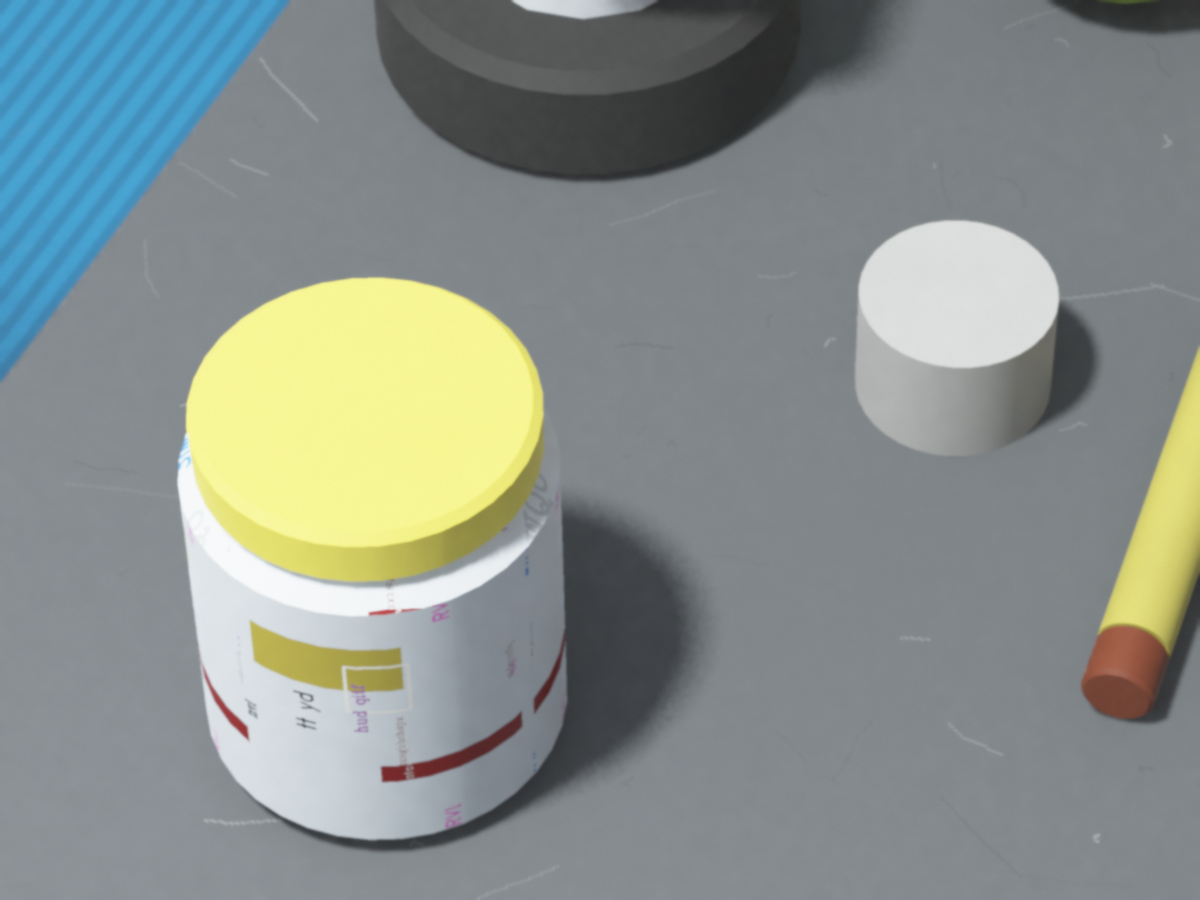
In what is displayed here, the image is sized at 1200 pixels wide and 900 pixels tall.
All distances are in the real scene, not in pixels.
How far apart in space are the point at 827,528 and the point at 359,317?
0.15 meters

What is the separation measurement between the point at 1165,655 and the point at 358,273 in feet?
0.72

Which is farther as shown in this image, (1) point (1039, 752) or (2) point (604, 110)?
(2) point (604, 110)

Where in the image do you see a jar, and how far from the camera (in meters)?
[375, 558], 0.931 meters

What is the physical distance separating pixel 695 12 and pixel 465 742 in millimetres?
223

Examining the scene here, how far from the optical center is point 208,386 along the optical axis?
3.129ft

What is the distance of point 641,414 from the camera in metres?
1.08

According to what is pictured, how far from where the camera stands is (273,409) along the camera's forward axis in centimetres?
94.9

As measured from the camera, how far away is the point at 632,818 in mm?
1008

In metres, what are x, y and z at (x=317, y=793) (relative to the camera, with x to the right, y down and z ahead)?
(-0.060, 0.073, 0.989)

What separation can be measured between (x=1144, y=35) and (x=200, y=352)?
0.25m

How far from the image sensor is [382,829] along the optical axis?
3.265ft

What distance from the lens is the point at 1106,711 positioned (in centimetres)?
102.2

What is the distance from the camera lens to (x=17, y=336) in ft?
7.68

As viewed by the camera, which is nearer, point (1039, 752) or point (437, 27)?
point (1039, 752)

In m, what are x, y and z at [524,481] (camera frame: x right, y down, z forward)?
(-0.015, 0.006, 0.945)

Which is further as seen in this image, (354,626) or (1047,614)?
(1047,614)

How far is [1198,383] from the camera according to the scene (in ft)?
3.50
